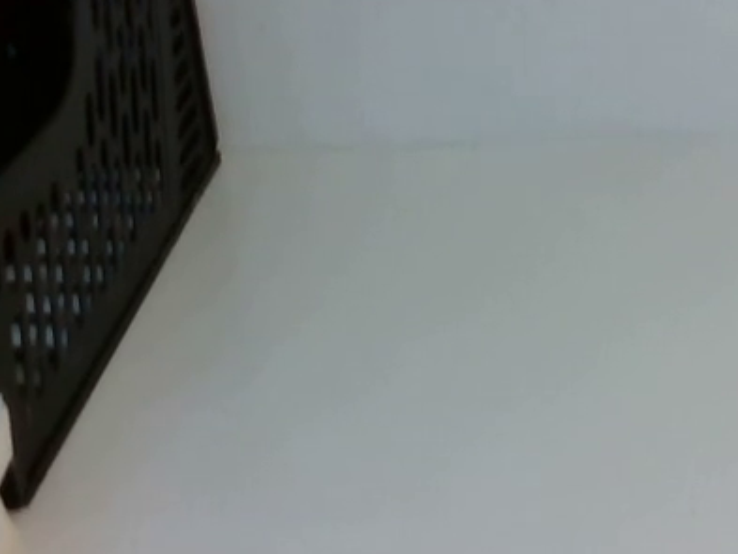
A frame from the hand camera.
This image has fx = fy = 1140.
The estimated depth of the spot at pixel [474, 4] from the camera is fifty-eight centimetres.
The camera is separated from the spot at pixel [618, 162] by fifty-seven centimetres.
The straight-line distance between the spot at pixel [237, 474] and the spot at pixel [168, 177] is nineteen centimetres.
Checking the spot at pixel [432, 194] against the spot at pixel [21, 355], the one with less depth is the spot at pixel [21, 355].
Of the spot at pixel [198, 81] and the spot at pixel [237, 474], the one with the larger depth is the spot at pixel [198, 81].
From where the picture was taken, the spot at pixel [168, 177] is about fifty-five centimetres away.
